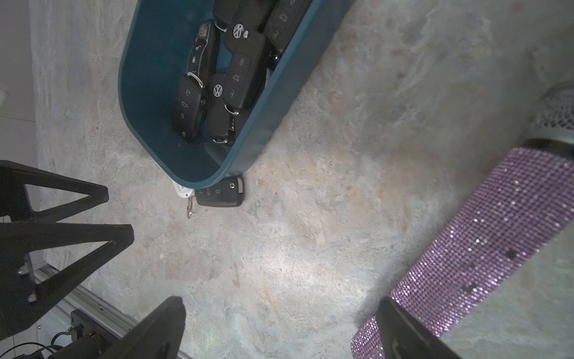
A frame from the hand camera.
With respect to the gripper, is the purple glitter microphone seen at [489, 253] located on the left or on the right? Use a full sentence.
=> With the gripper as reference, the purple glitter microphone seen at [489, 253] sits to the right.
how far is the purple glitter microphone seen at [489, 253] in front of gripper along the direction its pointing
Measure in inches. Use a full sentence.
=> The gripper's remaining advance to be level with the purple glitter microphone seen at [489, 253] is 1.2 inches.
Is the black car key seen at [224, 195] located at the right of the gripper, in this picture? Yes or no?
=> no
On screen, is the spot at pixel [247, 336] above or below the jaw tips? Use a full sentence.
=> The spot at pixel [247, 336] appears below the jaw tips in the image.
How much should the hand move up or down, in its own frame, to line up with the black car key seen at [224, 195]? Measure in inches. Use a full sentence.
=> The gripper's vertical error to the black car key seen at [224, 195], expressed in its own frame, is 0.9 inches down.
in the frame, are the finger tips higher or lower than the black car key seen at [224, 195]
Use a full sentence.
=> In the frame, the finger tips appear lower than the black car key seen at [224, 195].
